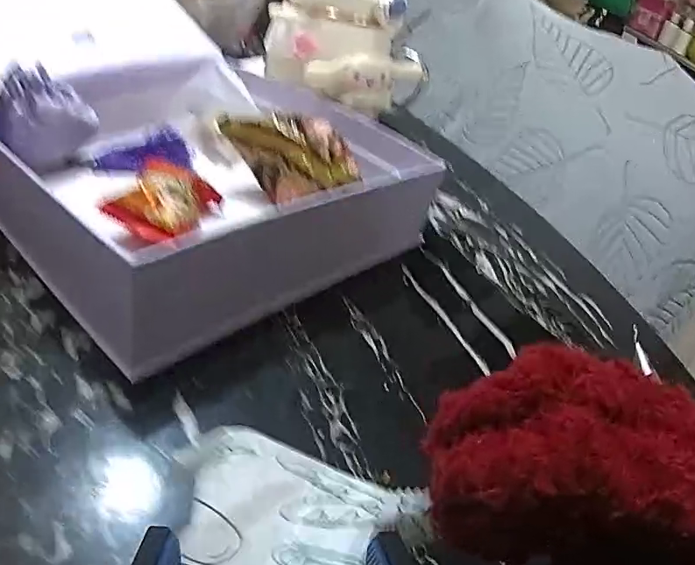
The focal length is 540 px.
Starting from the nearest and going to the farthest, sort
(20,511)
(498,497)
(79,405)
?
(498,497) → (20,511) → (79,405)

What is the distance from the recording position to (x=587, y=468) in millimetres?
98

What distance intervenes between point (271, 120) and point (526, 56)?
443 mm

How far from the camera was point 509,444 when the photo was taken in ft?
0.356

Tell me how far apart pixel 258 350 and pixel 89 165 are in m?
0.194

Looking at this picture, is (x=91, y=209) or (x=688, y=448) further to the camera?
(x=91, y=209)

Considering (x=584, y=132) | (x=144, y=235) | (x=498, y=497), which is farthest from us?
(x=584, y=132)

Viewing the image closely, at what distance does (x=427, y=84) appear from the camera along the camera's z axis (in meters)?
0.701

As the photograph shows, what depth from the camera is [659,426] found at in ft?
0.358

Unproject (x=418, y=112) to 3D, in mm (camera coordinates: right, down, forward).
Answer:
(100, -234, 709)

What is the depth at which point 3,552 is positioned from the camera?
13.2cm

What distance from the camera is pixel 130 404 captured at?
0.196 m

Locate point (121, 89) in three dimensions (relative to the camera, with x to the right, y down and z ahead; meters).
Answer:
(-0.159, -0.151, 0.359)

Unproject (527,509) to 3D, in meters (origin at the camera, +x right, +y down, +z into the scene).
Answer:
(0.039, 0.045, 0.102)

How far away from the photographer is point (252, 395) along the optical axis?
0.218m

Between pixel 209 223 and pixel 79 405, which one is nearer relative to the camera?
pixel 79 405

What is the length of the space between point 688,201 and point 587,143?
13.4cm

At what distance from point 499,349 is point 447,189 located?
0.645 ft

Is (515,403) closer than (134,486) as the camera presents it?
Yes

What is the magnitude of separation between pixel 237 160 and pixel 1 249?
18.1cm

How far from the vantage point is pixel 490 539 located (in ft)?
0.361

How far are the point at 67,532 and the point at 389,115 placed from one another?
21.02 inches

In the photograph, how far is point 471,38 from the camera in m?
0.648
